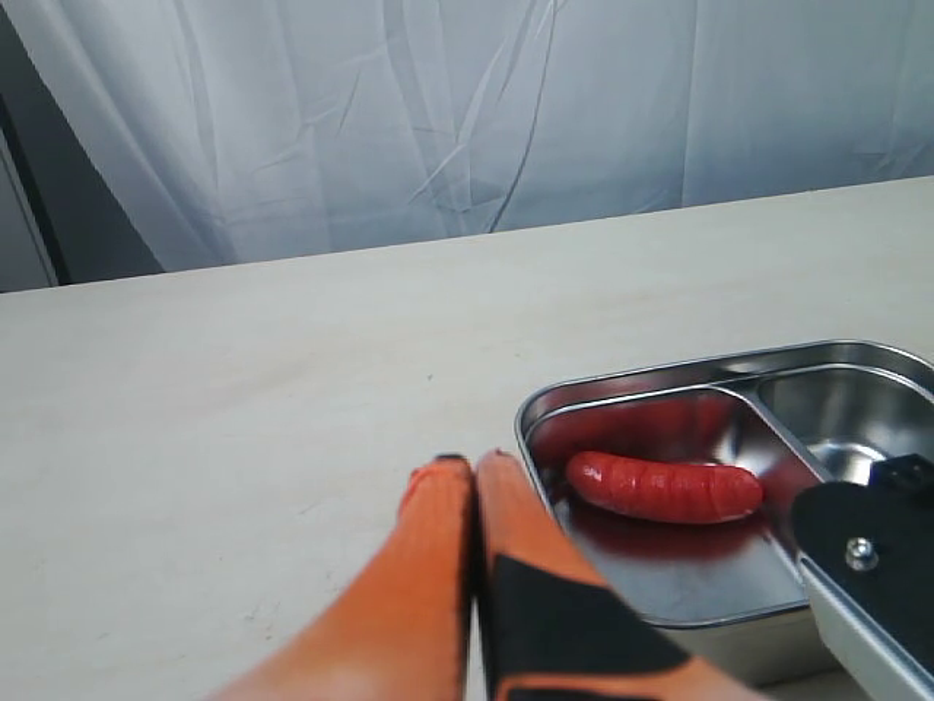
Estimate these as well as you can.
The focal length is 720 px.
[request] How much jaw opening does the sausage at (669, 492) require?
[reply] 2.7 centimetres
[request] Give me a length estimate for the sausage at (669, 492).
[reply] 9.3 centimetres
